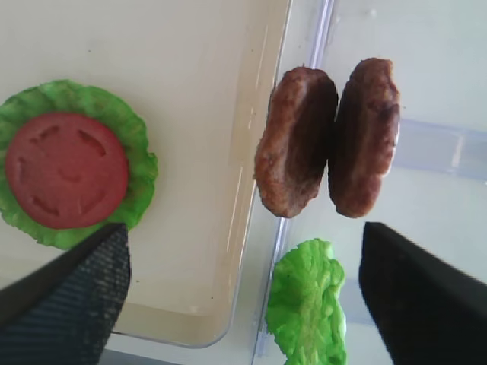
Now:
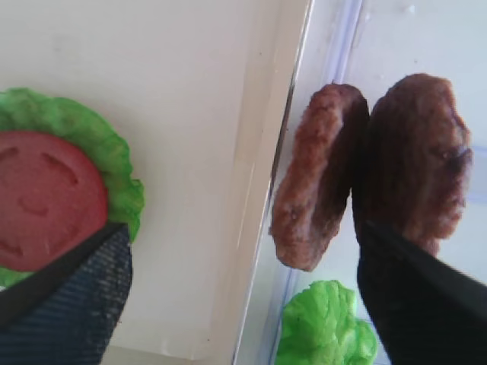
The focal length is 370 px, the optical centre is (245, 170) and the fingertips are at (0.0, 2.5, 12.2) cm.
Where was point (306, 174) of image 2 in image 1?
[279, 128]
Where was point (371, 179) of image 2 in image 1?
[339, 146]
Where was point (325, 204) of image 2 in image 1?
[300, 162]
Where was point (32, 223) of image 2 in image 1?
[68, 189]
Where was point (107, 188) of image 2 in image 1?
[128, 160]
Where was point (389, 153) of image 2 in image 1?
[350, 121]
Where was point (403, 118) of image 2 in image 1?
[359, 92]
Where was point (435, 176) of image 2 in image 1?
[372, 125]
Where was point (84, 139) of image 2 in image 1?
[111, 120]
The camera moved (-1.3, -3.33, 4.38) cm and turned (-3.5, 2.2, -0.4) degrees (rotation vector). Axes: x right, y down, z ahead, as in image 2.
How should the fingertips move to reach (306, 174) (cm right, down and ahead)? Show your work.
Match in image 1: (279, 128)
Lens distortion: small
Without the rotation = (279, 128) rotated by (3.5, -2.2, 0.4) degrees = (265, 105)
Parallax in y = 105 − 174 = -69 px
Pixels from centre = 105 − 170 = -65 px
Depth = (focal length × move down − pixels from centre × move ahead) / parallax = (370 × (-3.33) − (-65) × 4.38) / (-69) = (-1232.1 − (-284.7)) / (-69) = -947.4 / (-69) = 13.7 cm
Right of the camera = (x − centre x) × depth / focal length = (306 − 245) × 13.7 / 370 = 2.3 cm
Down from the camera = (y − centre y) × depth / focal length = (174 − 170) × 13.7 / 370 = 0.1 cm
From the fingertips = (right, down, depth) − fingertips = (2.3, 0.1, 13.7) − (0.0, 2.5, 12.2) = (2.3, -2.4, 1.5) cm
Between the fingers? no
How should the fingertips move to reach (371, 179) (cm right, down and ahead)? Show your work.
Match in image 1: (339, 146)
Lens distortion: small
Without the rotation = (339, 146) rotated by (3.5, -2.2, 0.4) degrees = (325, 124)
Parallax in y = 124 − 179 = -55 px
Pixels from centre = 124 − 170 = -46 px
Depth = (focal length × move down − pixels from centre × move ahead) / parallax = (370 × (-3.33) − (-46) × 4.38) / (-55) = (-1232.1 − (-201.48)) / (-55) = -1030.62 / (-55) = 18.7 cm
Right of the camera = (x − centre x) × depth / focal length = (371 − 245) × 18.7 / 370 = 6.4 cm
Down from the camera = (y − centre y) × depth / focal length = (179 − 170) × 18.7 / 370 = 0.5 cm
From the fingertips = (right, down, depth) − fingertips = (6.4, 0.5, 18.7) − (0.0, 2.5, 12.2) = (6.4, -2.0, 6.5) cm
Between the fingers? no
